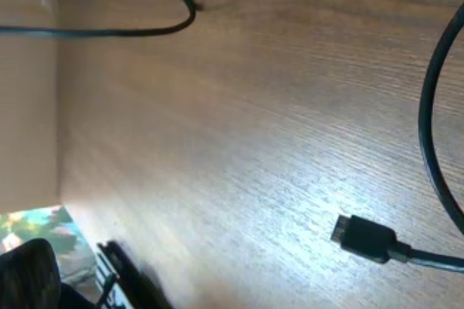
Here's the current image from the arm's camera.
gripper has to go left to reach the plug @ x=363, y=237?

No.

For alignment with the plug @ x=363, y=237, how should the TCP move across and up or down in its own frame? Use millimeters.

Right: 32 mm; down: 57 mm.

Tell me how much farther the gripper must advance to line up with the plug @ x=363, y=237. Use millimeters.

Roughly 78 mm.

